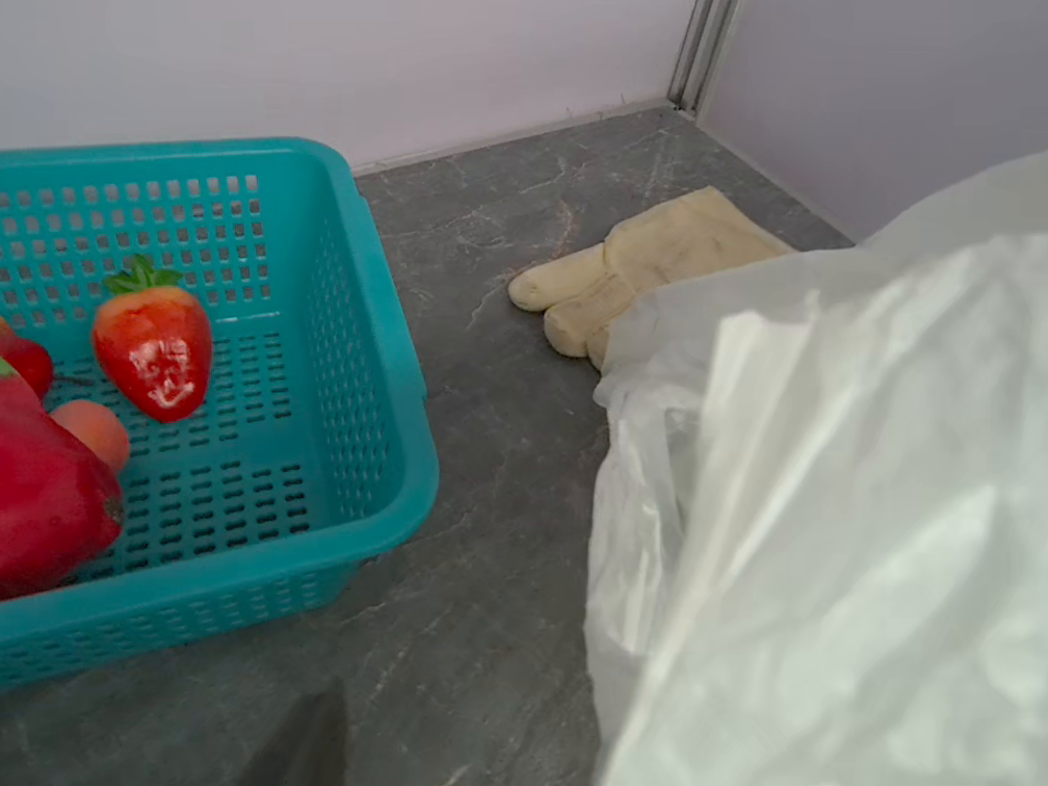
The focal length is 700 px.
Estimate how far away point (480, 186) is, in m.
0.605
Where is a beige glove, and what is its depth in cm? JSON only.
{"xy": [691, 237], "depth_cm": 57.6}
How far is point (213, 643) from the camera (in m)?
0.323
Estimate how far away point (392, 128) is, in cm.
61.9
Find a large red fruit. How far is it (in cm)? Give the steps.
Position in the image: (151, 329)
Opposite edges: (106, 281), (204, 398)
Span in pixels = √((204 - 106)² + (398 - 281)²) = 153 px
Physical span ≈ 8.6 cm
Distance = focal length · physical span / span in pixels = 700 · 8.6 / 153 = 39.3 cm
